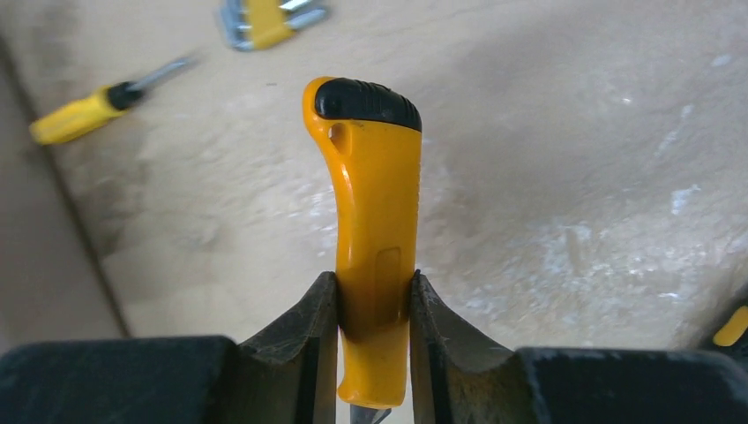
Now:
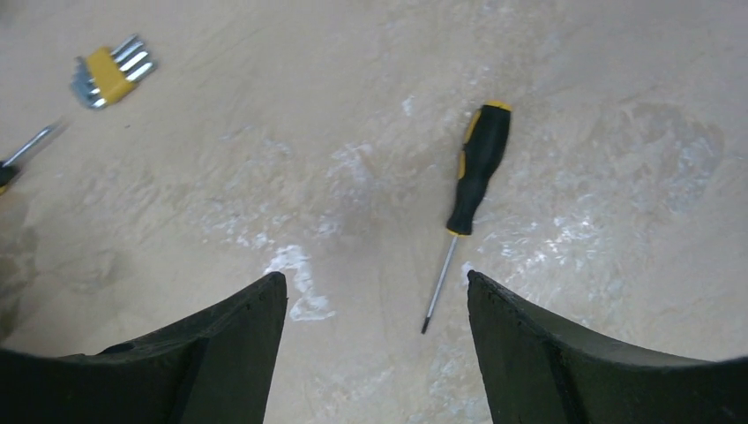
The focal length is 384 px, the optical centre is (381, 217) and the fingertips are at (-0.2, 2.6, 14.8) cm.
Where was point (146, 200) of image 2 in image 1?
[269, 181]
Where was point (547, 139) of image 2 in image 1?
out of view
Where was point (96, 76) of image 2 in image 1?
[251, 7]
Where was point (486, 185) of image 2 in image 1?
out of view
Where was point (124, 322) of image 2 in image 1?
[214, 295]
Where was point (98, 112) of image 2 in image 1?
[241, 55]
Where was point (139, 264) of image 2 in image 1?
[242, 245]
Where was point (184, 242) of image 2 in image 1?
[298, 244]
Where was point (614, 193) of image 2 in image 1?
out of view
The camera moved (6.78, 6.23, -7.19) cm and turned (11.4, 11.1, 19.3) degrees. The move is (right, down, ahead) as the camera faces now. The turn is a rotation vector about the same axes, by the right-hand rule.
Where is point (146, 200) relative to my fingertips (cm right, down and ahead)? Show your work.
In image 1: (269, 181)
Lens distortion: small
Without the rotation = (269, 181) rotated by (-11.4, -11.1, -19.3) degrees = (189, 313)
Disparity in y = 313 − 200 = 113 px
Pixels from centre = 313 − 217 = 96 px
Depth = (focal length × move down − pixels from centre × move ahead) / disparity = (384 × 6.23 − 96 × (-7.19)) / 113 = (2392.32 − (-690.24)) / 113 = 3082.56 / 113 = 27.3 cm
Right of the camera = (x − centre x) × depth / focal length = (146 − 381) × 27.3 / 384 = -16.7 cm
Down from the camera = (y − centre y) × depth / focal length = (200 − 217) × 27.3 / 384 = -1.2 cm
Offset = (right, down, depth) − fingertips = (-16.7, -1.2, 27.3) − (-0.2, 2.6, 14.8) = (-16.5, -3.8, 12.5) cm
Is that point where the fingertips would close? no
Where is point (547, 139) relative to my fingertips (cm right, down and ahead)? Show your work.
In image 1: out of view, so can't triangulate
Estimated depth ≈ 24.3 cm
Right of the camera = (x − centre x) × depth / focal length = (547 − 381) × 24.3 / 384 = 10.5 cm
Down from the camera = (y − centre y) × depth / focal length = (139 − 217) × 24.3 / 384 = -4.9 cm
Offset = (right, down, depth) − fingertips = (10.5, -4.9, 24.3) − (-0.2, 2.6, 14.8) = (10.7, -7.5, 9.5) cm
Is that point where the fingertips would close? no
